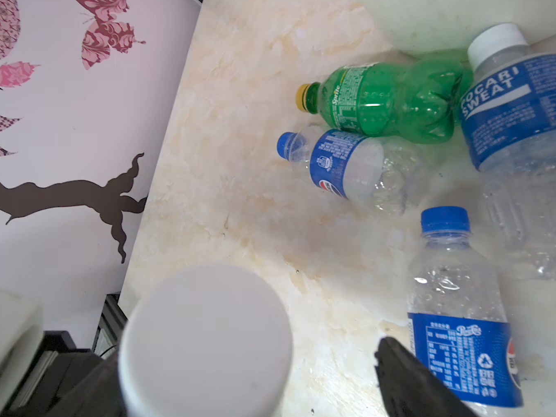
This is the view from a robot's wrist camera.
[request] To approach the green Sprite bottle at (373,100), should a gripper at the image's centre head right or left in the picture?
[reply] right
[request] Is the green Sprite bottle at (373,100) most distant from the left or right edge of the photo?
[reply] left
